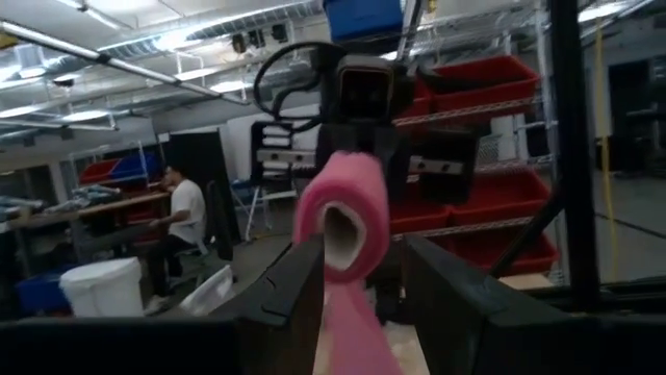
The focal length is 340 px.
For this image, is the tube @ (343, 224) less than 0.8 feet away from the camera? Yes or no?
yes

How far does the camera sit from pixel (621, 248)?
about 8.9 feet

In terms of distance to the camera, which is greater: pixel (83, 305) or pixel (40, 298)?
pixel (40, 298)

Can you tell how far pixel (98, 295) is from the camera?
about 7.0 feet

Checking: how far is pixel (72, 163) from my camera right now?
about 16.3 feet

